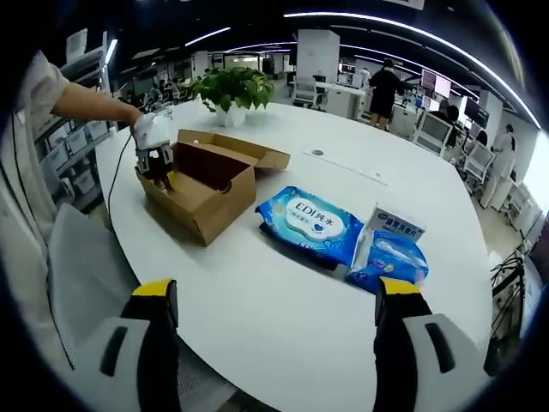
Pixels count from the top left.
> What's nearer the camera in this picture, the point at (x=348, y=64) or the point at (x=136, y=130)?
The point at (x=136, y=130).
> Note to self: check how much farther the point at (x=280, y=100) is from the camera than the point at (x=226, y=81). A rough figure will do. Spell it out.
One hundred thirty-three inches.
> Checking: how far is the point at (x=244, y=253) from my camera right now? A rough figure will do. Spell it out.
Twelve inches.
> Find the distance between the point at (x=328, y=293) and the camera. A rough figure will do. Spell it out.
Ten inches.
